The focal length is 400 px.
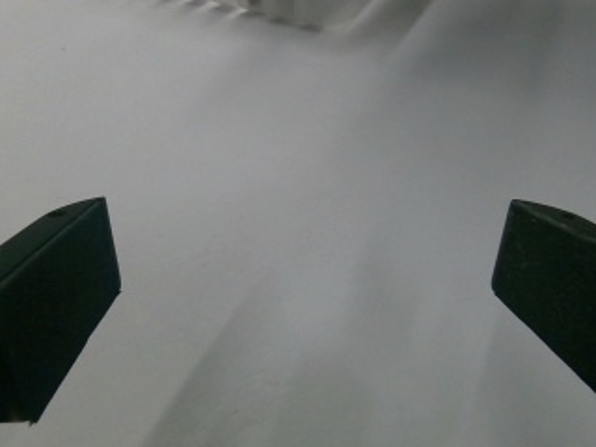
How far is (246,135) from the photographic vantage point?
0.20 m

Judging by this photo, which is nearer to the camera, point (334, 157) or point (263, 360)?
point (263, 360)

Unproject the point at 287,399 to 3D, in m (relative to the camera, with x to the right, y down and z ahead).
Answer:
(-0.003, 0.053, 0.121)

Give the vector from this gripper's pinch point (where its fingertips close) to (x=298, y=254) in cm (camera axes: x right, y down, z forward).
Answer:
(-0.4, 0.5, 4.3)

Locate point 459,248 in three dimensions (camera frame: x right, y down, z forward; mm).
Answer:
(61, 10, 158)

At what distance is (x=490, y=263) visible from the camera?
154 millimetres

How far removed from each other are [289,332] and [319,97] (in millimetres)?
136

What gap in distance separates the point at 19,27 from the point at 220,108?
19.5 centimetres

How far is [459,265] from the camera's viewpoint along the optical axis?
15.3cm

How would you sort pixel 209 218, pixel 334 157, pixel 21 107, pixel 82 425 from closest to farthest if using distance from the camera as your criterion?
pixel 82 425 → pixel 209 218 → pixel 334 157 → pixel 21 107

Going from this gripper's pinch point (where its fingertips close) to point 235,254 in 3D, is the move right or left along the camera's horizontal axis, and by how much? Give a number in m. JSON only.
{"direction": "left", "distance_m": 0.029}

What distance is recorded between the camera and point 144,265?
15.2 cm

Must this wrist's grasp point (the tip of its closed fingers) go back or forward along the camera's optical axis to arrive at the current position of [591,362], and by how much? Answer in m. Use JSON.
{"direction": "back", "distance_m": 0.048}

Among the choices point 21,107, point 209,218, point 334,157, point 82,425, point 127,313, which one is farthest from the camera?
point 21,107

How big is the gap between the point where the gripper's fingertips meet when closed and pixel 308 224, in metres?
0.05

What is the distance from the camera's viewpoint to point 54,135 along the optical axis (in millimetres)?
204

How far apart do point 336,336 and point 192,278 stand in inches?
2.21

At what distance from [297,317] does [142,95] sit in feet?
0.53

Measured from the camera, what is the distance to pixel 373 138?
0.20 metres

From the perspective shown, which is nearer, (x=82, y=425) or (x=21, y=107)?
(x=82, y=425)

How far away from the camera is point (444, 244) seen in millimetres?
159

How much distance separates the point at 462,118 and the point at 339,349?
140mm

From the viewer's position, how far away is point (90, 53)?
0.26 m

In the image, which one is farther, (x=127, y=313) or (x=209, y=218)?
(x=209, y=218)

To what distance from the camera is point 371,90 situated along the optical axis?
0.23 metres

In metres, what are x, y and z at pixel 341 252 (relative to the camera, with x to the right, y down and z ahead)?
(0.017, 0.011, 0.156)

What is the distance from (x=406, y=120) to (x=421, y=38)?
0.09m
